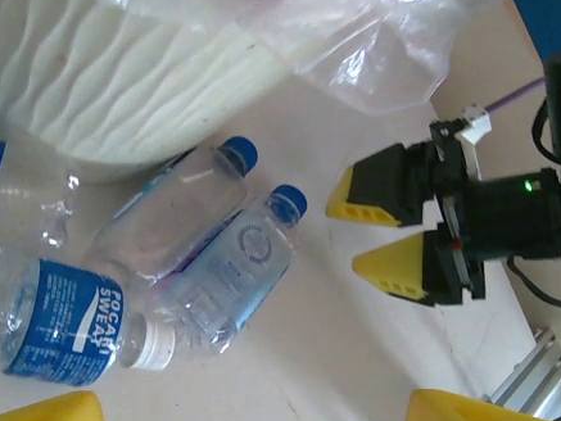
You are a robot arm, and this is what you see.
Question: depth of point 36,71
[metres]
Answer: It's roughly 0.230 metres from the lens.

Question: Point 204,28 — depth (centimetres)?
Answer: That's 17.6 centimetres.

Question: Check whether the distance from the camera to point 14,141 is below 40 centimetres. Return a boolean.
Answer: true

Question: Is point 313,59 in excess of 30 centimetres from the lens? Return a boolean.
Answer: false

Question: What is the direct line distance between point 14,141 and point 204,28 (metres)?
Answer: approx 0.157 metres

